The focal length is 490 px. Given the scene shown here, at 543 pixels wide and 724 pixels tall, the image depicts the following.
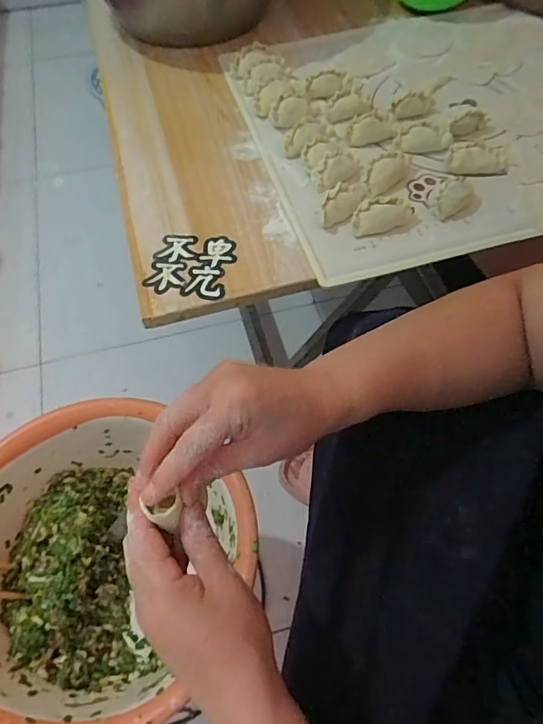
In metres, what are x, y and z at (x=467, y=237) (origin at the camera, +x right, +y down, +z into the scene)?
(0.185, -0.118, 0.463)

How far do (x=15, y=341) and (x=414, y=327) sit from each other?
37.33 inches

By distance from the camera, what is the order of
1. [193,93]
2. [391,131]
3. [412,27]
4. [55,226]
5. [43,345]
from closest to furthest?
[391,131] < [193,93] < [412,27] < [43,345] < [55,226]

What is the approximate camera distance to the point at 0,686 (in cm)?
41.3

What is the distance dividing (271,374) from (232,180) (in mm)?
285

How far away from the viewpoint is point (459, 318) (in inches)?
14.32

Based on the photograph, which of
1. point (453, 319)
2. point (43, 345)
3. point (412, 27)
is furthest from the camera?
point (43, 345)

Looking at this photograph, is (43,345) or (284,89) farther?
(43,345)

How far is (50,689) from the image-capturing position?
438 mm

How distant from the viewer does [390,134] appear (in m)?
0.531

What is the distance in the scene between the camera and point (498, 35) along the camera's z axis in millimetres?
640

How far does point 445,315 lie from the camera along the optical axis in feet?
1.201

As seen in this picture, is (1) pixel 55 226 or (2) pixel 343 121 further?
(1) pixel 55 226

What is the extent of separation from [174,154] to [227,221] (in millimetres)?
118

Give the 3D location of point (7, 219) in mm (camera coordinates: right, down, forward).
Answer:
(-656, -354, 1223)

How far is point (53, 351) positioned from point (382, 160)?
2.680 feet

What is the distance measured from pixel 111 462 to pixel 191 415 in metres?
0.309

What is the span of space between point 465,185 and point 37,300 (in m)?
0.947

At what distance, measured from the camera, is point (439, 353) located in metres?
0.354

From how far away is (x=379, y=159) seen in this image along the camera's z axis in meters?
0.487

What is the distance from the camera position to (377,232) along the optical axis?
462mm

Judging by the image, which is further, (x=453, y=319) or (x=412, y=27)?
(x=412, y=27)

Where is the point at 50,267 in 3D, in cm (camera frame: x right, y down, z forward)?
(-51.0, -21.8, 113.3)
